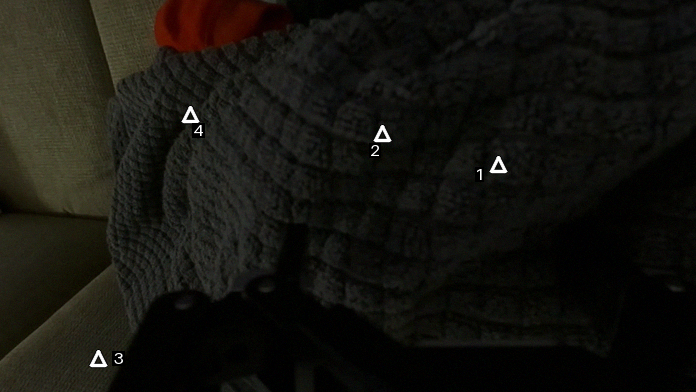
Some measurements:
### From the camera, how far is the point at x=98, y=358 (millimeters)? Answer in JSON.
{"answer_mm": 561}

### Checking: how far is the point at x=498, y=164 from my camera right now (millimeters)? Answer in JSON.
{"answer_mm": 128}

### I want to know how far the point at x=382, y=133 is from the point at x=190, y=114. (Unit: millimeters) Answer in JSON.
{"answer_mm": 266}

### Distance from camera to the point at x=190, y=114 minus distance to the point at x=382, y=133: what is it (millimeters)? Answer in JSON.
{"answer_mm": 225}

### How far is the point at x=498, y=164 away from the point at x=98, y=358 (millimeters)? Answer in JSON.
{"answer_mm": 588}

